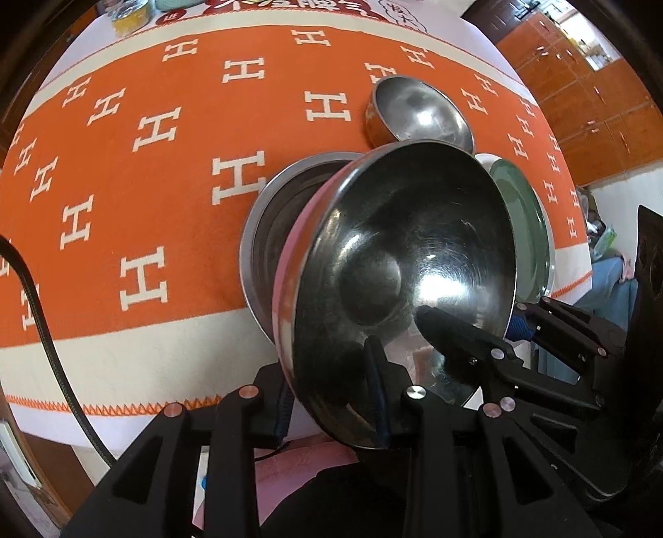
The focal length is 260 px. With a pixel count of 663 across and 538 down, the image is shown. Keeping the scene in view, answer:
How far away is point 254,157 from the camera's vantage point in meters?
0.192

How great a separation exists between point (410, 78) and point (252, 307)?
24.9 cm

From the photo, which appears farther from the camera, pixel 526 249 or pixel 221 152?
pixel 526 249

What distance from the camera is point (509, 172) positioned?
227 mm

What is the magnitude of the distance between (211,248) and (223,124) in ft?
0.389

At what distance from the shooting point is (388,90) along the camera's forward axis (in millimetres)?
180

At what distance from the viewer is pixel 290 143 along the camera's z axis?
202 mm

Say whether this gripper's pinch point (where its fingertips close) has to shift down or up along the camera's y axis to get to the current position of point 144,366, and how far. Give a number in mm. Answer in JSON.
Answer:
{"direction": "down", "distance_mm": 34}

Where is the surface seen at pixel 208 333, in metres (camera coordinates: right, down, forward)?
(-0.091, 0.040, 0.174)

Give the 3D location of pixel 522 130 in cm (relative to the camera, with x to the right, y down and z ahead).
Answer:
(37.2, -28.9, 32.1)

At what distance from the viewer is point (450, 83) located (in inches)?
10.85

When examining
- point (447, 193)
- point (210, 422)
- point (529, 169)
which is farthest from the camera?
point (529, 169)

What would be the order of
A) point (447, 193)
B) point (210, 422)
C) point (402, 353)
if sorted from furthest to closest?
point (402, 353), point (447, 193), point (210, 422)

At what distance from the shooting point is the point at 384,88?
0.175 meters

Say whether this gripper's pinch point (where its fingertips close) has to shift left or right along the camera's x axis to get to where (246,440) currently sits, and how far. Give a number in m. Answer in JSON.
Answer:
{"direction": "left", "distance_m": 0.022}

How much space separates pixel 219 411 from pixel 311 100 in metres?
0.266

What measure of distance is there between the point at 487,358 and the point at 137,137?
1.036 feet

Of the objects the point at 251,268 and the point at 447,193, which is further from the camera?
the point at 251,268

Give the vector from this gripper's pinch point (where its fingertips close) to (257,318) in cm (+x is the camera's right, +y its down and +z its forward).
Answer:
(-4.0, -1.3, 1.0)

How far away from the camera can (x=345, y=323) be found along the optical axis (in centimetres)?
12.7

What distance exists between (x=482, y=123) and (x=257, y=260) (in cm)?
38.4

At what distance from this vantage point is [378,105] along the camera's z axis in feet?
0.571

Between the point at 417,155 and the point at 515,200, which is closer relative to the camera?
the point at 417,155

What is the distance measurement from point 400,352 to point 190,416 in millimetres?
114

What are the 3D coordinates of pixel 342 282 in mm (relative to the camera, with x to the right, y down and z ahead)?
(6, 1, 124)

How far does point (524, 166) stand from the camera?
0.301m

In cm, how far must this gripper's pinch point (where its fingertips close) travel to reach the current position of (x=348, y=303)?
2.5
